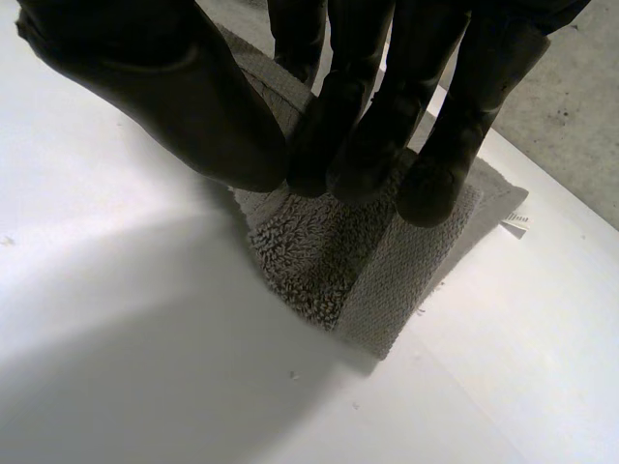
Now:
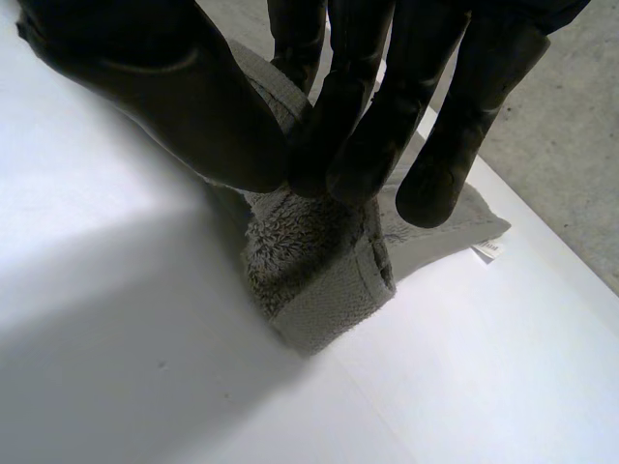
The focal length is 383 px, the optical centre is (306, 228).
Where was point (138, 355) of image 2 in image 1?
[271, 364]
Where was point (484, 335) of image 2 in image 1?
[580, 346]
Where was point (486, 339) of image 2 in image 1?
[583, 350]
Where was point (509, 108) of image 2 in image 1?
[565, 113]
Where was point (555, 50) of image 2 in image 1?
[614, 50]
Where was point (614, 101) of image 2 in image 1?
out of view
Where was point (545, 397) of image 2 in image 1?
out of view
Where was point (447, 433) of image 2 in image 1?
[566, 449]
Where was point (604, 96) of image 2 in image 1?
out of view
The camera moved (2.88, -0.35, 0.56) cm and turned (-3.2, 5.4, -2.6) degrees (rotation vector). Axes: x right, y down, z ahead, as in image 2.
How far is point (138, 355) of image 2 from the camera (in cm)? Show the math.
In image 1: (271, 364)
Lens distortion: small
Without the rotation = (271, 364) rotated by (3.2, -5.4, 2.6) degrees = (229, 340)
Disparity in x = 229 - 138 = 91 px
Pixels from centre = 229 - 306 = -77 px
Depth = (focal length · move right - pixels from centre · move ahead) / disparity = (383 · 2.88 - (-77) · 0.56) / 91 = (1103.04 - (-43.12)) / 91 = 1146.16 / 91 = 12.6 cm
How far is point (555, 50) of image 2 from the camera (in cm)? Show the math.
In image 1: (614, 50)
Lens distortion: small
Without the rotation = (614, 50) rotated by (3.2, -5.4, 2.6) degrees = (573, 50)
Disparity in x = 573 - 555 = 18 px
Pixels from centre = 573 - 306 = 267 px
Depth = (focal length · move right - pixels from centre · move ahead) / disparity = (383 · 2.88 - 267 · 0.56) / 18 = (1103.04 - 149.52) / 18 = 953.52 / 18 = 53.0 cm
